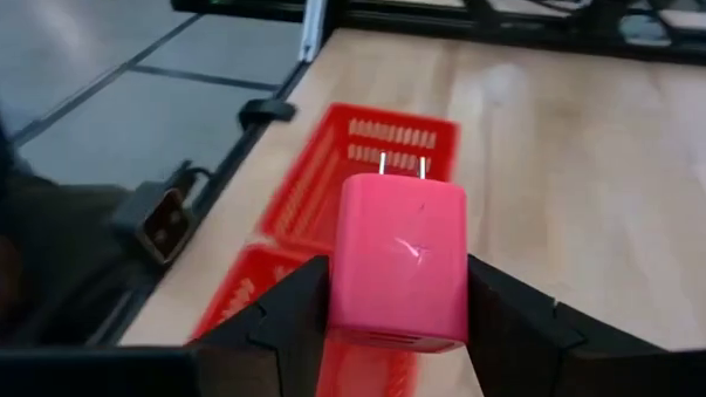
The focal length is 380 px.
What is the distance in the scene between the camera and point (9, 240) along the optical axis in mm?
491

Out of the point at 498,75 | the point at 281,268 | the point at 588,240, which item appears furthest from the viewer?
the point at 498,75

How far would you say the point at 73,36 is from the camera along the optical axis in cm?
233.9

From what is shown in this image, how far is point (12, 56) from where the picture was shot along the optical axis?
215.8 cm

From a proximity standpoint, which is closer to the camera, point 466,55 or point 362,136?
point 362,136

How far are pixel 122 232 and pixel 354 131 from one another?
19.6cm

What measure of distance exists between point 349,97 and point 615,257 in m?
0.30

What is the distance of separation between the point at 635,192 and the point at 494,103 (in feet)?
0.55

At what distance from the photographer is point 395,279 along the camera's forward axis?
86mm

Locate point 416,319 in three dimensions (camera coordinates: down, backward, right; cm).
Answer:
(2.7, -8.3, 1.4)

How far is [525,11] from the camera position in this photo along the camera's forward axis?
0.55 meters

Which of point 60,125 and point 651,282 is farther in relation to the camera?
point 60,125

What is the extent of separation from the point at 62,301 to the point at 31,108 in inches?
73.79

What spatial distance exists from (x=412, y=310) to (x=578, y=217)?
11.38 inches

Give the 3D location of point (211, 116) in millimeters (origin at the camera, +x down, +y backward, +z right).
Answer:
(-376, -1747, -651)

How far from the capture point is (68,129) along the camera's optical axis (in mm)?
1691

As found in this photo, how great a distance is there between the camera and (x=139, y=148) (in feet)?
5.23

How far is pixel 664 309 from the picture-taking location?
257 mm

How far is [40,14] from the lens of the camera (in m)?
2.55

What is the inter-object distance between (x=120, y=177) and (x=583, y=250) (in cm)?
160.5

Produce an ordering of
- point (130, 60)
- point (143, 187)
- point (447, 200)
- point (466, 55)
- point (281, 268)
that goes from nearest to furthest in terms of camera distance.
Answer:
1. point (447, 200)
2. point (281, 268)
3. point (143, 187)
4. point (466, 55)
5. point (130, 60)

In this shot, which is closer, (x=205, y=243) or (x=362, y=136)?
(x=205, y=243)

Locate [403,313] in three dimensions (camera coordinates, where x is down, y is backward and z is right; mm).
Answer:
(25, -83, 11)
